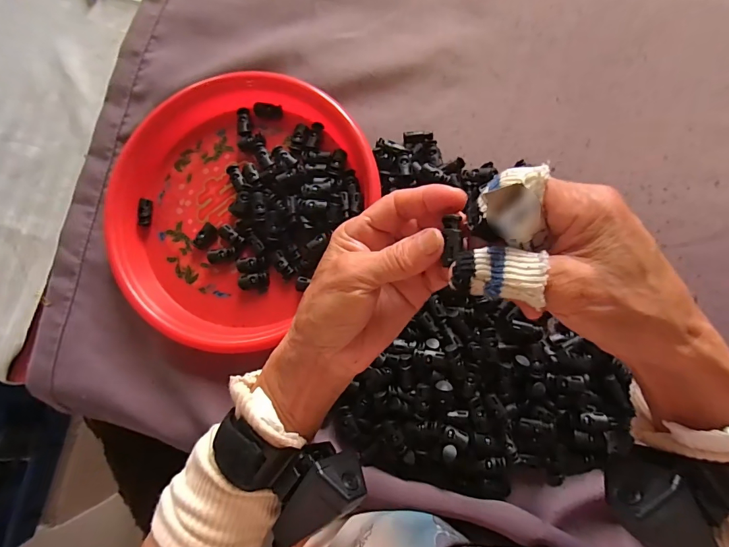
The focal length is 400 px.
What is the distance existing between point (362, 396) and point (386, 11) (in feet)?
1.223

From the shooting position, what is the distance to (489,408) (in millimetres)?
326

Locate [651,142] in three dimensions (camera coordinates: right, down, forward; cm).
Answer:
(25.5, -11.6, 35.6)

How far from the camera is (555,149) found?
36.5 cm

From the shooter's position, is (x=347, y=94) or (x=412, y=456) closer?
(x=412, y=456)

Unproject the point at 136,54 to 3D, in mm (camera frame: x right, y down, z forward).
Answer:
(-237, -227, 415)

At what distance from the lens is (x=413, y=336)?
1.108 feet

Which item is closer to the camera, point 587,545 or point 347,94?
point 587,545

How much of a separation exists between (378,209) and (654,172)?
0.280 m

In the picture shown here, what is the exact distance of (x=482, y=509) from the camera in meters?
0.309

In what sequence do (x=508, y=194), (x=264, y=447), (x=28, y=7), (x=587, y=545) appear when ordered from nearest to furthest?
(x=508, y=194) → (x=264, y=447) → (x=587, y=545) → (x=28, y=7)

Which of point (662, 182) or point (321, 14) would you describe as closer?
point (662, 182)

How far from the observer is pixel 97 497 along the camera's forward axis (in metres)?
0.784

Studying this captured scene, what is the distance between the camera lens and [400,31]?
1.301ft

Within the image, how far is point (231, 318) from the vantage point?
1.251 ft

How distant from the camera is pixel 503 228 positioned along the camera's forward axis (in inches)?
7.68

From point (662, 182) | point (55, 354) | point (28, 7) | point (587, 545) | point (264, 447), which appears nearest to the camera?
point (264, 447)

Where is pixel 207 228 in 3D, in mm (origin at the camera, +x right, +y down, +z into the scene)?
(-152, -44, 390)

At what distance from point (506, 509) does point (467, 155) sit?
300 millimetres

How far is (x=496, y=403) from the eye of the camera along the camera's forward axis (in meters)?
0.325

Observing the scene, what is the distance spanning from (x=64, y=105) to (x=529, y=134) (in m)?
0.489

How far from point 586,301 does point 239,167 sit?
12.95 inches

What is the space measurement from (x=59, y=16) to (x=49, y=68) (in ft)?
0.200
